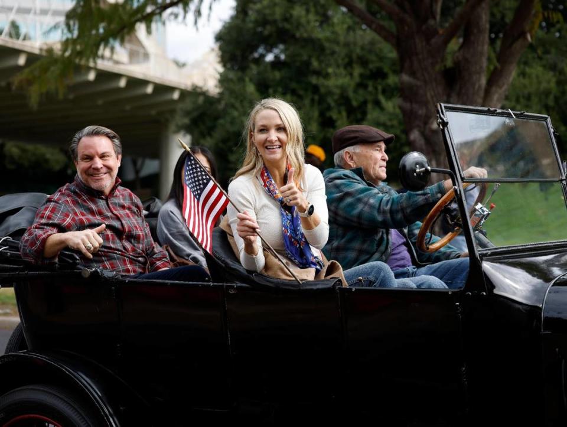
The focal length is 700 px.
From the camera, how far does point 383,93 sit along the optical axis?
18.3 meters

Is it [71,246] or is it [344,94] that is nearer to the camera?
[71,246]

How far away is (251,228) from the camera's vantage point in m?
2.62

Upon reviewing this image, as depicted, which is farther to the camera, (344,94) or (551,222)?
(344,94)

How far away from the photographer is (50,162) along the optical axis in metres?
41.7

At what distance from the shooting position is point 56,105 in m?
24.6

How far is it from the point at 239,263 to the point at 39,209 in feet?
3.10

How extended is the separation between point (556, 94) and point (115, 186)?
16658mm

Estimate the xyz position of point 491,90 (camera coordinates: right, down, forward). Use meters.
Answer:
(2.38, -1.41, 8.04)

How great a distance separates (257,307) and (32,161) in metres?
41.9

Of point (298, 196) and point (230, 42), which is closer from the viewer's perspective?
point (298, 196)

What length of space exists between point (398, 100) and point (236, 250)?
18.5 ft

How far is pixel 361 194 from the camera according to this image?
317 centimetres

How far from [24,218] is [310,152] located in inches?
176

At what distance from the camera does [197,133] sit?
19531 millimetres

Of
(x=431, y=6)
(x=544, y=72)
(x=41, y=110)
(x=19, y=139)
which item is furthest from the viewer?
(x=19, y=139)

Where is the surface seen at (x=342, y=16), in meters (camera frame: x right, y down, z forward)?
(1.55, -5.12, 18.31)

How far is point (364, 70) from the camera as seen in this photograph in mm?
18141

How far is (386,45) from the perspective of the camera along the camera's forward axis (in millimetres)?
17938

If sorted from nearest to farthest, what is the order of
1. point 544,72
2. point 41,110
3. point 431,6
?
point 431,6 → point 544,72 → point 41,110

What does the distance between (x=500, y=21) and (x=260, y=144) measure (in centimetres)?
1659

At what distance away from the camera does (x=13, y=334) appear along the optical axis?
353 centimetres

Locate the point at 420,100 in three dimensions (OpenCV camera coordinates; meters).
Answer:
(1.52, -1.25, 7.82)
